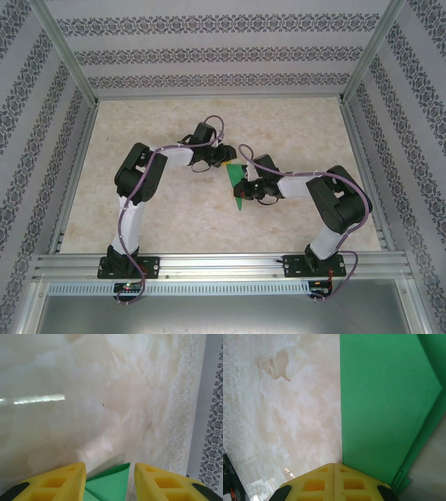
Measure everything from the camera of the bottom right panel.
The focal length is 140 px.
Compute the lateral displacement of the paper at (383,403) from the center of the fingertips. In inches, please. Should be 0.9 inches to the right.
